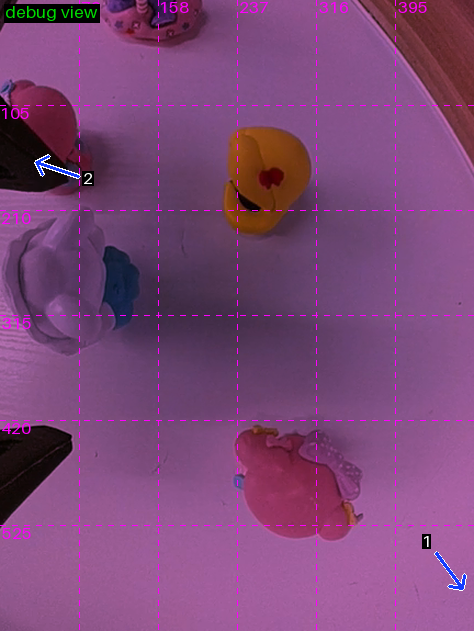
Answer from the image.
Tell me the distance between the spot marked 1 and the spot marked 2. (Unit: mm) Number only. 330
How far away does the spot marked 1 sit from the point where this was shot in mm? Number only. 186
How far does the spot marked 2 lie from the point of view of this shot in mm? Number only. 76
